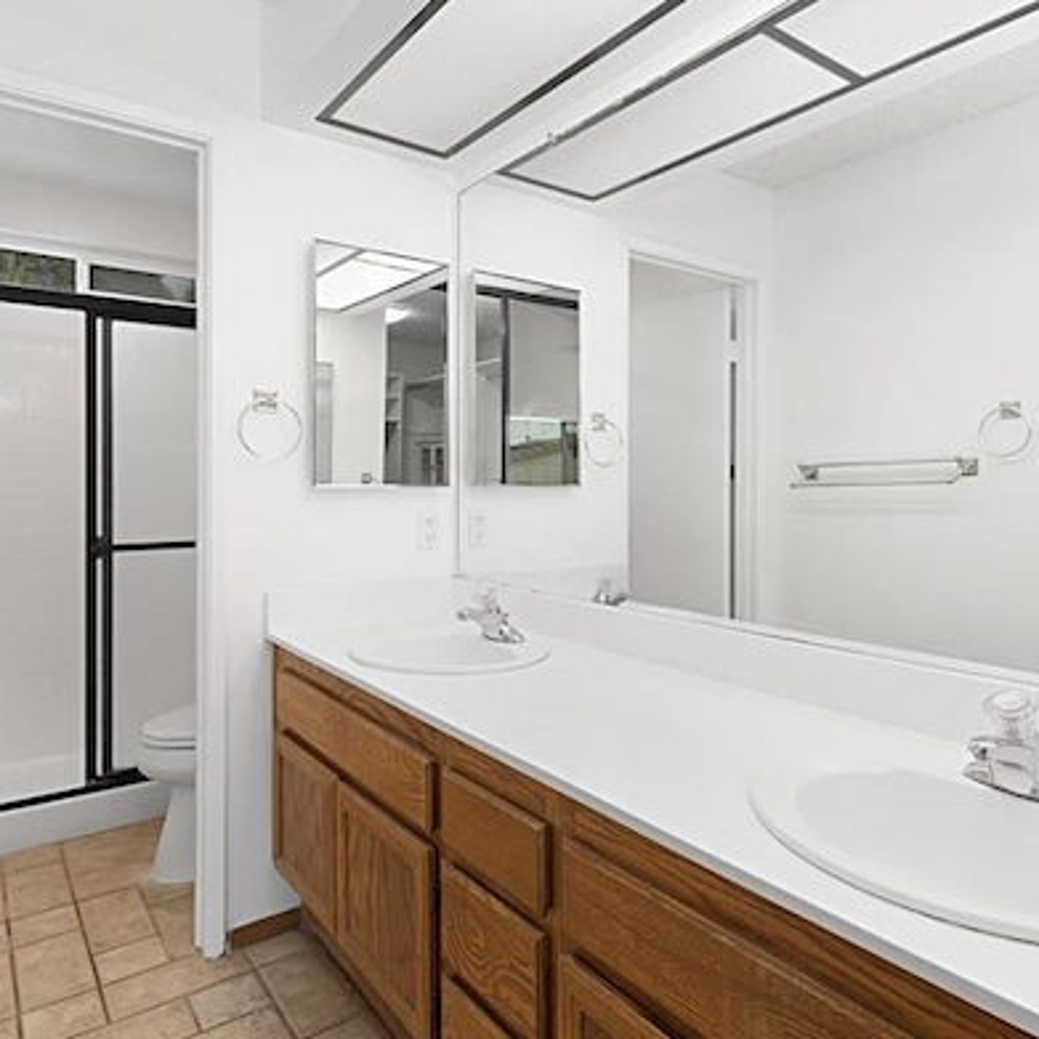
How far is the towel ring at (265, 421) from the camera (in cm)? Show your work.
Endpoints: (269, 390), (269, 462)
Actual span ≈ 19.4 cm
Span in the image = 462 - 390 = 72 px
Focal length ≈ 800 px
Distance from the camera = focal length × actual span / span in the image = 800 × 19.4 / 72 = 215.6 cm
